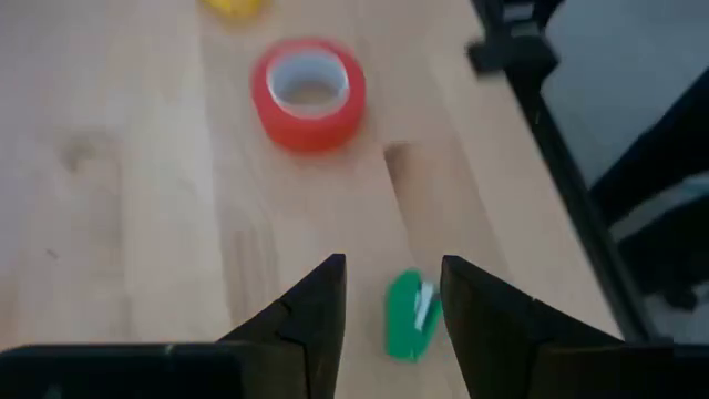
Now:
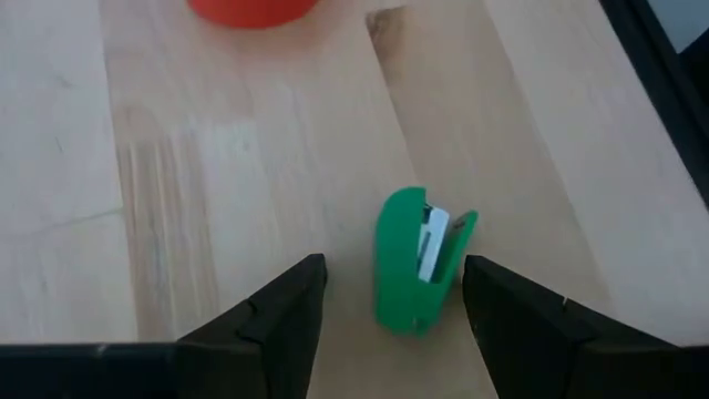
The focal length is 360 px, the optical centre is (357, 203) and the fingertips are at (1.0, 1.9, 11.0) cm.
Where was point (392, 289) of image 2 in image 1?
[397, 333]
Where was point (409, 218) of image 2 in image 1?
[409, 288]
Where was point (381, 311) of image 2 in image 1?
[389, 347]
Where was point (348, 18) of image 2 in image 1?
[372, 149]
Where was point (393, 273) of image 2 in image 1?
[398, 322]
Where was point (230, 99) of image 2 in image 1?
[293, 201]
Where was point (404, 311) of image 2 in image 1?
[405, 346]
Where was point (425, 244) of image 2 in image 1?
[419, 304]
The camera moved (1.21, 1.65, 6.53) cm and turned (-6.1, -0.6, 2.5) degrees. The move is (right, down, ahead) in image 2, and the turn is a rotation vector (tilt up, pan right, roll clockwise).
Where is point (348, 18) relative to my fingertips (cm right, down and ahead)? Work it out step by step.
Same point in image 1: (372, 149)
Lens distortion: small
With the camera's turn undone = (372, 149) rotated by (6.1, 0.6, -2.5) degrees = (373, 108)
Shift in y = 108 - 18 = 90 px
Pixels from centre = 108 - 203 = -95 px
Depth = (focal length * move down - pixels from centre * move ahead) / shift = (360 * 1.65 - (-95) * 6.53) / 90 = (594 - (-620.35)) / 90 = 1214.35 / 90 = 13.5 cm
Right of the camera = (x - centre x) * depth / focal length = (348 - 357) * 13.5 / 360 = -0.3 cm
Down from the camera = (y - centre y) * depth / focal length = (18 - 203) * 13.5 / 360 = -6.9 cm
Offset = (right, down, depth) - fingertips = (-0.3, -6.9, 13.5) - (1.0, 1.9, 11.0) = (-1.3, -8.8, 2.5) cm
Would the fingertips close on that exact spot? no
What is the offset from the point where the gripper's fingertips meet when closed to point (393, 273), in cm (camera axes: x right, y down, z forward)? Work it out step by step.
Same point in image 1: (398, 322)
Lens distortion: small
With the camera's turn undone = (398, 322) rotated by (6.1, 0.6, -2.5) degrees = (405, 279)
Shift in x = 405 - 393 = 12 px
Pixels from centre = 405 - 357 = 48 px
Depth = (focal length * move right - pixels from centre * move ahead) / shift = (360 * 1.21 - 48 * 6.53) / 12 = (435.6 - 313.44) / 12 = 122.16 / 12 = 10.2 cm
Right of the camera = (x - centre x) * depth / focal length = (393 - 357) * 10.2 / 360 = 1.0 cm
Down from the camera = (y - centre y) * depth / focal length = (273 - 203) * 10.2 / 360 = 2.0 cm
Offset = (right, down, depth) - fingertips = (1.0, 2.0, 10.2) - (1.0, 1.9, 11.0) = (0.0, 0.1, -0.8) cm
Would the fingertips close on that exact spot? yes
